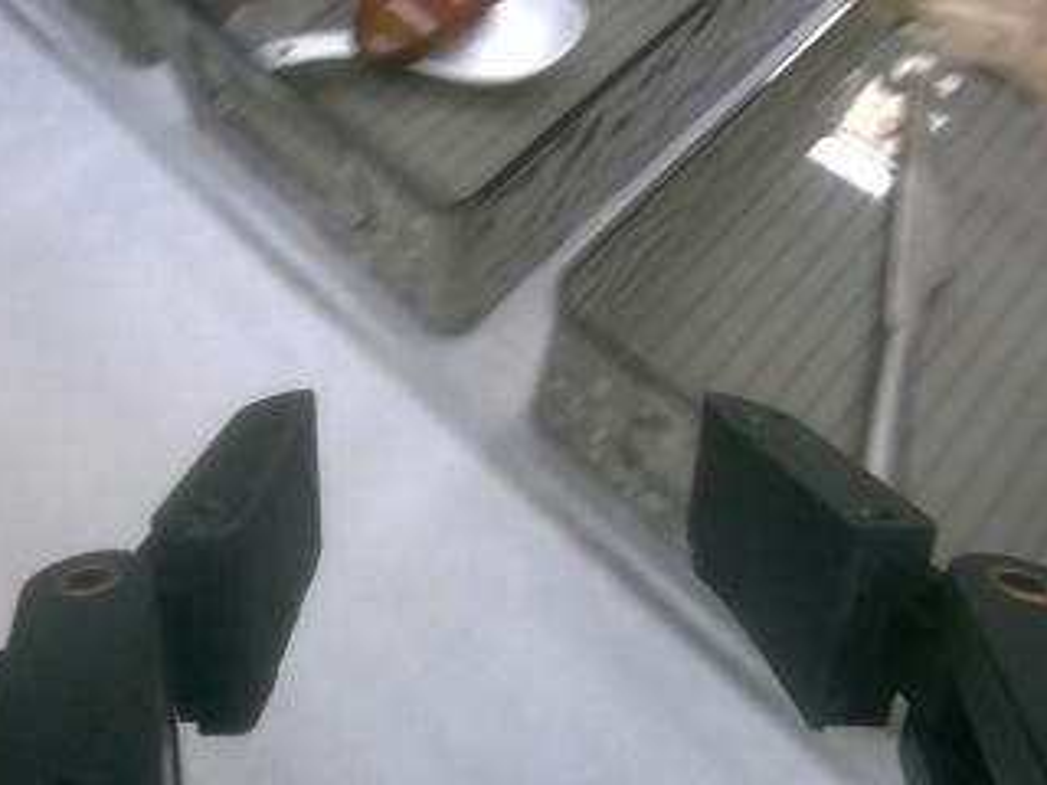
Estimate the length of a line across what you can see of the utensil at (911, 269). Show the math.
True size ≈ 2.3 cm
Edge pixels: (889, 268), (951, 273)
Size in the image = √((951 - 889)² + (273 - 268)²) = 62 px
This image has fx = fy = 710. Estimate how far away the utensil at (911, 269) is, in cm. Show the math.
Depth = focal length · true size / size in the image = 710 · 2.3 / 62 = 26.3 cm
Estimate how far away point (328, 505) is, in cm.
22.8
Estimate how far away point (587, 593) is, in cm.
21.7
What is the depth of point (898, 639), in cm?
7.0
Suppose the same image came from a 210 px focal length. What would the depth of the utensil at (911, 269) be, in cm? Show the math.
Depth = focal length · true size / size in the image = 210 · 2.3 / 62 = 7.8 cm
